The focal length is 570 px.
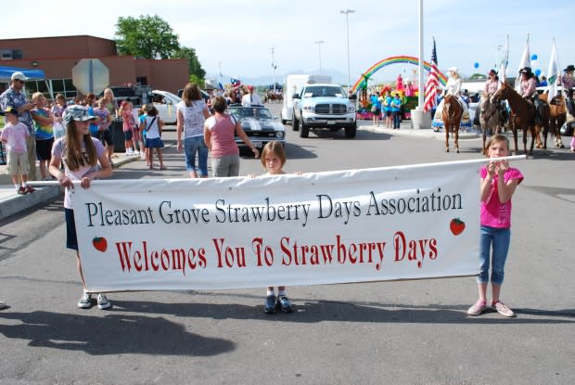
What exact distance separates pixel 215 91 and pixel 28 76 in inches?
806

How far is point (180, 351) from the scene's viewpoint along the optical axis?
4355 millimetres

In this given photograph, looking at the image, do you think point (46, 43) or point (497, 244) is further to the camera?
point (46, 43)

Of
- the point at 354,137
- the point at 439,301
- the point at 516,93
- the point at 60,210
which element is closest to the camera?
the point at 439,301

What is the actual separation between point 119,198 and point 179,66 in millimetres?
71796

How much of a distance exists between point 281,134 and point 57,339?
13.2 metres

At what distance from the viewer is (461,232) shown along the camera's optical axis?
16.3 feet

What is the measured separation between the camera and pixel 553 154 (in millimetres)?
17375

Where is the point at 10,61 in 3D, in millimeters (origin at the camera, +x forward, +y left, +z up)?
(62594, 30599, 14454)

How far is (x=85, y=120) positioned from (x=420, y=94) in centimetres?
2497

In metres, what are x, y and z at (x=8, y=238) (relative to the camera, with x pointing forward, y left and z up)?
(8.03, 3.95, -0.66)

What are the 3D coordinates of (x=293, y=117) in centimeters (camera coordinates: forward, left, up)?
(2802, -30, 372)

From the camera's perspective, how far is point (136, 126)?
19031 mm

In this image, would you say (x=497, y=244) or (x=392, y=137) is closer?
(x=497, y=244)

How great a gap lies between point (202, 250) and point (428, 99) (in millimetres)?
24637

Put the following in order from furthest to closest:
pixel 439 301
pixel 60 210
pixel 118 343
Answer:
1. pixel 60 210
2. pixel 439 301
3. pixel 118 343

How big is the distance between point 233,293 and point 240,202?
116 cm

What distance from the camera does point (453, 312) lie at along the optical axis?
5004 millimetres

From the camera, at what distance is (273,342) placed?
4469 mm

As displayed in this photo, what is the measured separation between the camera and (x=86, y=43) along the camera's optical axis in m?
71.8

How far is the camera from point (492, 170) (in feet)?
15.6
